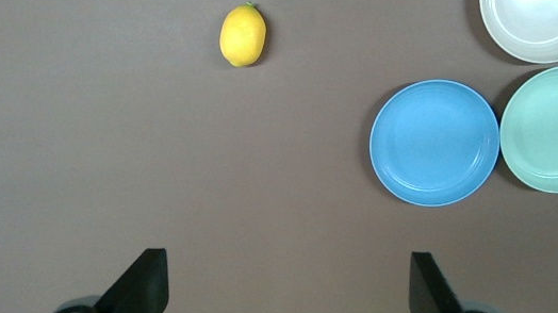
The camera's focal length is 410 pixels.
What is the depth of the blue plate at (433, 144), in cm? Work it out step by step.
Physical size ≈ 19.7 cm
Edge pixels: (370, 143), (498, 143)
Size in the image = 498 - 370 = 128 px
Depth = focal length · physical size / size in the image = 410 · 19.7 / 128 = 63.1 cm
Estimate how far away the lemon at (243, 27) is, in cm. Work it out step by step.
Physical size ≈ 9.2 cm
Edge pixels: (237, 66), (248, 2)
Size in the image = √((248 - 237)² + (66 - 2)²) = 65 px
Depth = focal length · physical size / size in the image = 410 · 9.2 / 65 = 58.0 cm
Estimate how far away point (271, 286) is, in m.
0.698
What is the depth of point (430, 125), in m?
0.639
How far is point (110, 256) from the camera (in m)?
0.694
